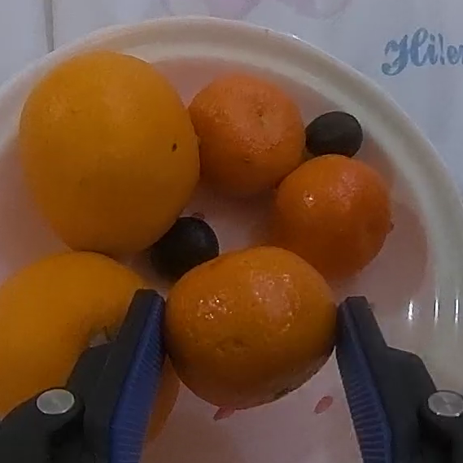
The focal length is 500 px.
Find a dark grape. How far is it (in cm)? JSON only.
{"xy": [334, 134], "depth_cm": 18.6}
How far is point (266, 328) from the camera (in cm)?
10.4
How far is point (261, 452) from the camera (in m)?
0.155
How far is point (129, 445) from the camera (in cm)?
7.6
